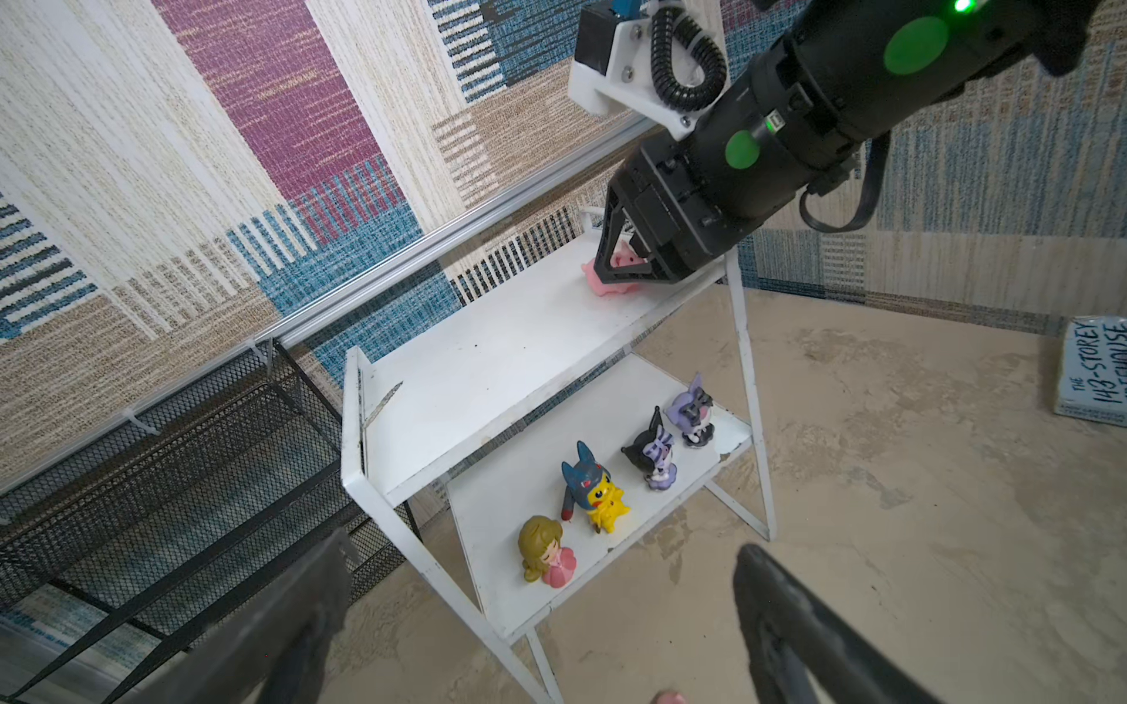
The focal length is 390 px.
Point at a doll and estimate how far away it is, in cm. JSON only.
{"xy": [549, 561], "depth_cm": 32.5}
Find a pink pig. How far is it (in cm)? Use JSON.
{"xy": [600, 289], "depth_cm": 30.4}
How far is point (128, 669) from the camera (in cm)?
49.8
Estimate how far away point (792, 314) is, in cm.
71.4
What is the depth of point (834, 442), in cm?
50.2
